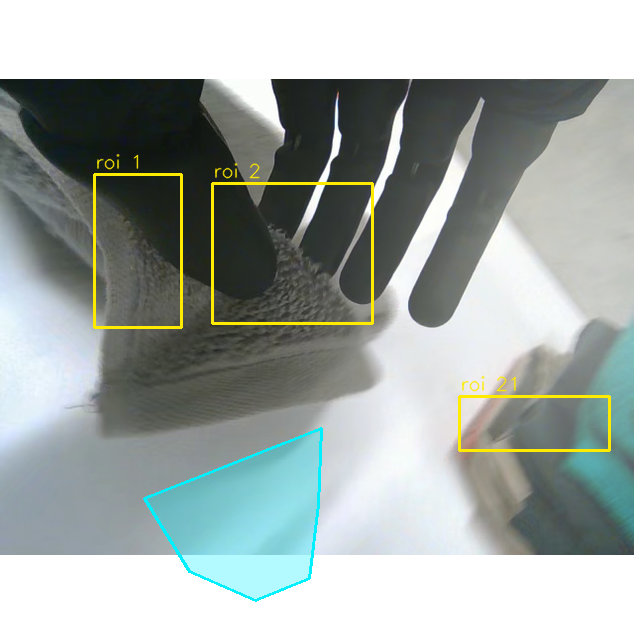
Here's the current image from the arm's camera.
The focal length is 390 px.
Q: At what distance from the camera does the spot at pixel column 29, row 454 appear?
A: ~17.6 cm.
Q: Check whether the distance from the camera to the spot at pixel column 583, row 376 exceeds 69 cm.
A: No.
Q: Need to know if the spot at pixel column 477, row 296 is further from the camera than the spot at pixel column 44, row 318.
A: Yes.
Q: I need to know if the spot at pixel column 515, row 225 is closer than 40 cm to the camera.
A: No.
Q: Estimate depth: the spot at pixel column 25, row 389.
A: ~18.6 cm.
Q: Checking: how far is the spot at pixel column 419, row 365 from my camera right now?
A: ~34.2 cm.
